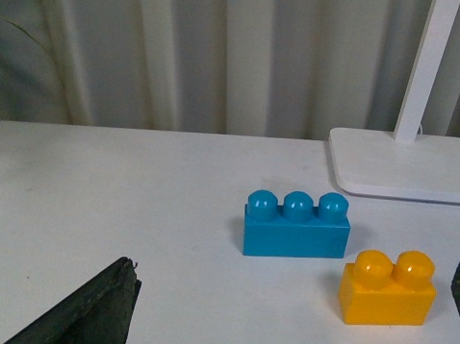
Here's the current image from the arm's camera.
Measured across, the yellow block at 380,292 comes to 6.9 cm.
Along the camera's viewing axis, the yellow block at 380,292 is 28.3 cm out.
